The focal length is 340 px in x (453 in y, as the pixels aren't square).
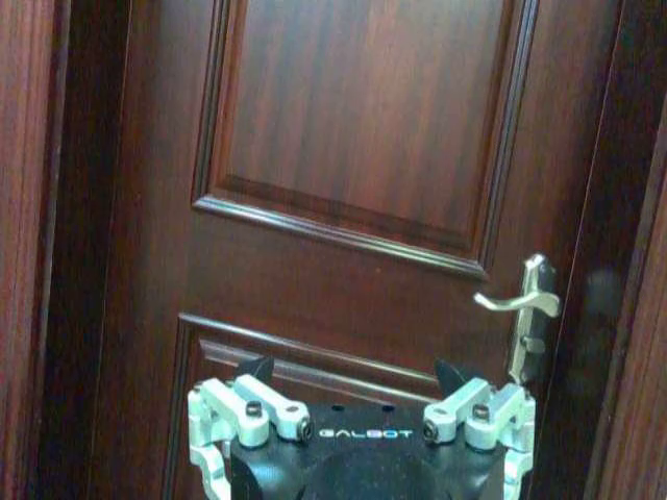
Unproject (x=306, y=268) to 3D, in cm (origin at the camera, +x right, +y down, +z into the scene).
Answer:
(-4.7, 1.5, 50.4)

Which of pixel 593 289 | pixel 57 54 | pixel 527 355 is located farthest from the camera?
pixel 527 355

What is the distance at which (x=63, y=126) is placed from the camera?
40.2cm

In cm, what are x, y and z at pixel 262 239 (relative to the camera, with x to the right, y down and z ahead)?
(-11.3, -1.7, 50.3)

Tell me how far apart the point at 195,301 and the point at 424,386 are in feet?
1.177

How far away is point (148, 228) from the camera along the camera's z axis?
50.3 centimetres

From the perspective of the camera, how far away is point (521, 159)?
0.486 m

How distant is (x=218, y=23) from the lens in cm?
48.3

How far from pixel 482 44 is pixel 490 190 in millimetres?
155

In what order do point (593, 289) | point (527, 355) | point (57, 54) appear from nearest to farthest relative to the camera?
point (57, 54) → point (593, 289) → point (527, 355)

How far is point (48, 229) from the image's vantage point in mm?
406

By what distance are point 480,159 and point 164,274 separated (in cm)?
48.4

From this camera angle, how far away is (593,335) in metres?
0.435

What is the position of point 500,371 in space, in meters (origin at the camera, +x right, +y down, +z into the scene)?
(0.243, 0.131, 0.506)

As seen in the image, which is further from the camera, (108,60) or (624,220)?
(108,60)

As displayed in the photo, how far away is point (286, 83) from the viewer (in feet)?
1.602

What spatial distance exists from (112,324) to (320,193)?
0.352m

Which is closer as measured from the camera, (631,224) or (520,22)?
(631,224)

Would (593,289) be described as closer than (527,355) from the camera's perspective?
Yes

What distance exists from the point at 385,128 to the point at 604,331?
1.128 ft

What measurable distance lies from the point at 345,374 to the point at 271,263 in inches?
6.60

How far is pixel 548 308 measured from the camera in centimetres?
45.2

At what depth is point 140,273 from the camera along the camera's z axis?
20.00 inches
